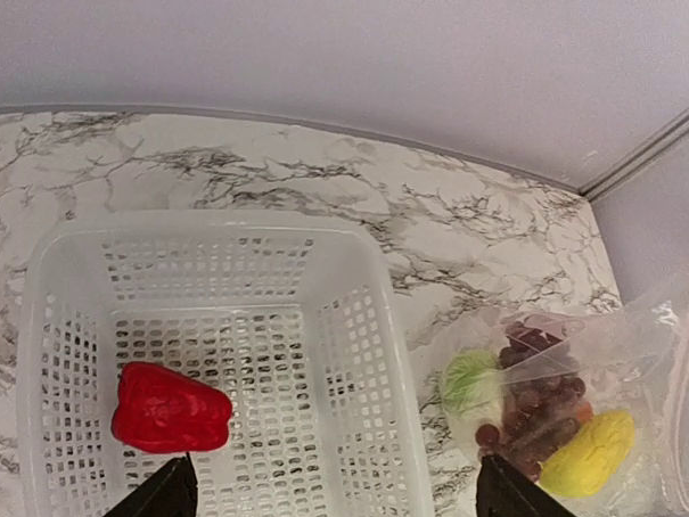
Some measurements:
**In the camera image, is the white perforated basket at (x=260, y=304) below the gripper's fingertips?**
no

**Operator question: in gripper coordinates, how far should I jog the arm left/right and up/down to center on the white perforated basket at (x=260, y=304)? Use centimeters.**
6.9 left, 8.1 down

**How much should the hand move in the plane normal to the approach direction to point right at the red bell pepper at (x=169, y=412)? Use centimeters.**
11.2 left, 9.4 down

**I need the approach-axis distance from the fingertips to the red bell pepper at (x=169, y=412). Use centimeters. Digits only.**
11.5

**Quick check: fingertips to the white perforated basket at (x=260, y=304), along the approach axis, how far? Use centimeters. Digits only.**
25.2

